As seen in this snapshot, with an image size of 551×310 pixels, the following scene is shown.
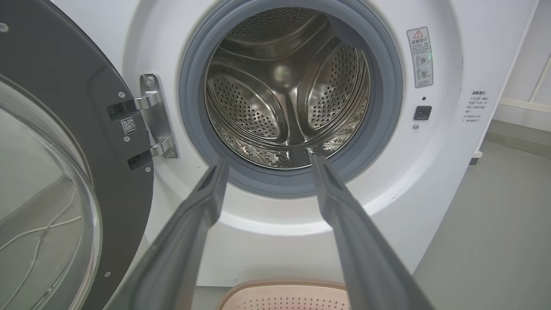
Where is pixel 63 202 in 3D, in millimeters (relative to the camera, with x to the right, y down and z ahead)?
(-245, 61, 238)

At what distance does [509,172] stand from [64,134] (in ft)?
5.106

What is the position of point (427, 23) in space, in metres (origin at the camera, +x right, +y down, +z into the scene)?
(0.200, -0.164, 0.265)

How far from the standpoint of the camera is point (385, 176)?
0.383 m

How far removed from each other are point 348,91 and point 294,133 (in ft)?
0.762

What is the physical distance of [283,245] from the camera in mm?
452

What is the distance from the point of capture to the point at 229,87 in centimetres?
71.0

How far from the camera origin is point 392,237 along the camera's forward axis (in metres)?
0.431

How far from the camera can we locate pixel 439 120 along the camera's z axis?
1.057ft

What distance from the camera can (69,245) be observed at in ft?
0.822

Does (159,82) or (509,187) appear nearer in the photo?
(159,82)

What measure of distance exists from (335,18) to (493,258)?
0.825 meters

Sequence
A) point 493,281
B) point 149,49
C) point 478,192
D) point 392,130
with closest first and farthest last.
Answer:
point 149,49 < point 392,130 < point 493,281 < point 478,192

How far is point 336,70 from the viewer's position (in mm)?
683

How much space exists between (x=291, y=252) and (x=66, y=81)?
0.466 m

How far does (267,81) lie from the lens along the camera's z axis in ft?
2.244

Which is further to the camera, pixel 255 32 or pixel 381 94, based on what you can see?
pixel 255 32

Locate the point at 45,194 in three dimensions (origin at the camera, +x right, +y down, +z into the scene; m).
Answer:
(-0.252, 0.050, 0.223)

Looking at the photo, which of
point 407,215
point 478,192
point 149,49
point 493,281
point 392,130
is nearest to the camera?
point 149,49

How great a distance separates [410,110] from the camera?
1.061 ft

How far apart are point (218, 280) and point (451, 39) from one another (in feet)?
2.150

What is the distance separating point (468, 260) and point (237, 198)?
714 mm

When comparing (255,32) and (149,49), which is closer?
(149,49)
